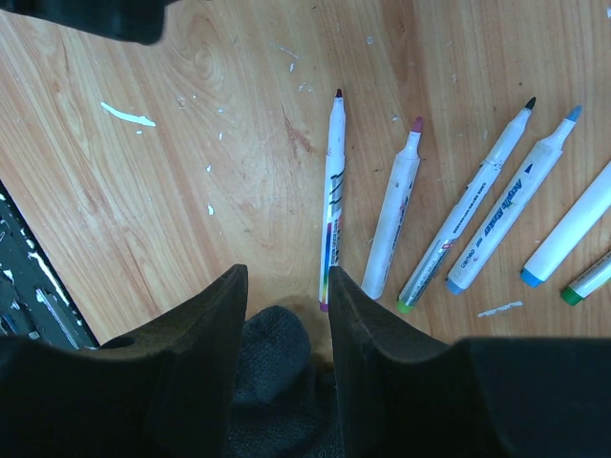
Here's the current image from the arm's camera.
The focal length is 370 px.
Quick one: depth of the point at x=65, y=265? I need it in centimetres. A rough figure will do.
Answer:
27 cm.
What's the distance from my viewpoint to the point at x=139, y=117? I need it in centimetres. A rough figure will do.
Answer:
21 cm.
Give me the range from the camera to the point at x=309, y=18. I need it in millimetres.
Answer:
178 mm.
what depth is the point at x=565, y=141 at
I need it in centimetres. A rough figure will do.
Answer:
18 cm.
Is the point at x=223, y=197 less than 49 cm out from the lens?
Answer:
Yep.
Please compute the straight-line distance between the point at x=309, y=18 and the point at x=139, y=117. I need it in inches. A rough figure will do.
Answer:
4 in.
